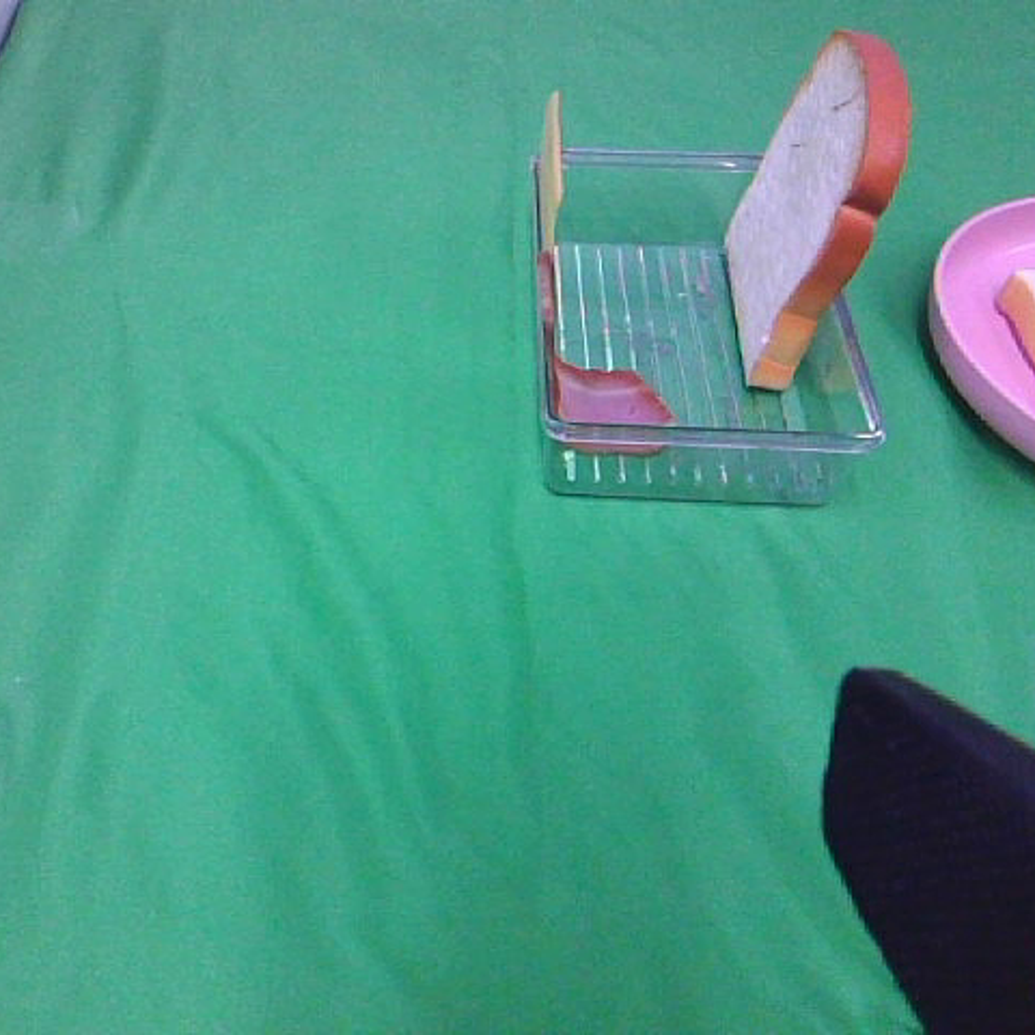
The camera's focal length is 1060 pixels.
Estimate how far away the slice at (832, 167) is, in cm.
43.8
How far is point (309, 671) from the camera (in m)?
0.40
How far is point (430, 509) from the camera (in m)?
0.45
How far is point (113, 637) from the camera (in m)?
0.41
